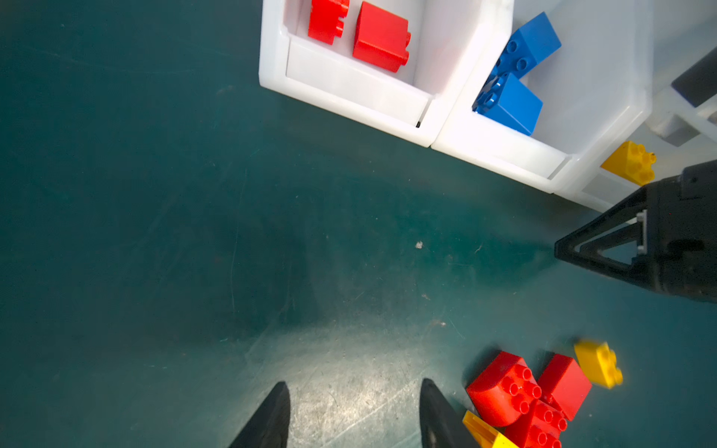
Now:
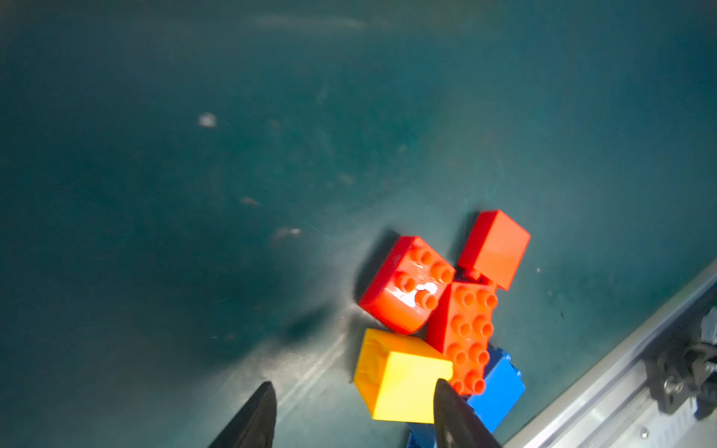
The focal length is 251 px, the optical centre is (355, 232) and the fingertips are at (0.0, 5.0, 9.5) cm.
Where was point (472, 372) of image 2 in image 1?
out of view
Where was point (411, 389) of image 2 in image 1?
out of view
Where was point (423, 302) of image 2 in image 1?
[519, 406]
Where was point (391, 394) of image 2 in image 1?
out of view
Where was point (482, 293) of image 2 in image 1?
[557, 415]
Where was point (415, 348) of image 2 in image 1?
[507, 438]
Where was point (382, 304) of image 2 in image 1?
[490, 395]
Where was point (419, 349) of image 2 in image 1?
[510, 440]
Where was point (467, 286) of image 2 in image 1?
[546, 406]
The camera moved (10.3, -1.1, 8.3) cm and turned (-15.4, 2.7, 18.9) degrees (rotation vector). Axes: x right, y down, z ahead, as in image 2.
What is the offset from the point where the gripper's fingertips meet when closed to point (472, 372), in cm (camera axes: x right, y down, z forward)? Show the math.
In image 1: out of view, so can't triangulate
Estimated depth: about 15.1 cm
Right of the camera: about 7.0 cm
Down from the camera: about 7.9 cm
From the fingertips = (right, down, depth) - fingertips = (7.0, 7.9, 15.1) - (0.0, 5.0, 9.5) = (7.0, 2.9, 5.6) cm
Between the fingers? no
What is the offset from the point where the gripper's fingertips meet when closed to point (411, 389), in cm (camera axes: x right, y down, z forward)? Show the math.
In image 1: out of view, so can't triangulate
Estimated depth: about 12.3 cm
Right of the camera: about 2.7 cm
Down from the camera: about 7.2 cm
From the fingertips = (right, down, depth) - fingertips = (2.7, 7.2, 12.3) - (0.0, 5.0, 9.5) = (2.7, 2.2, 2.8) cm
Between the fingers? no
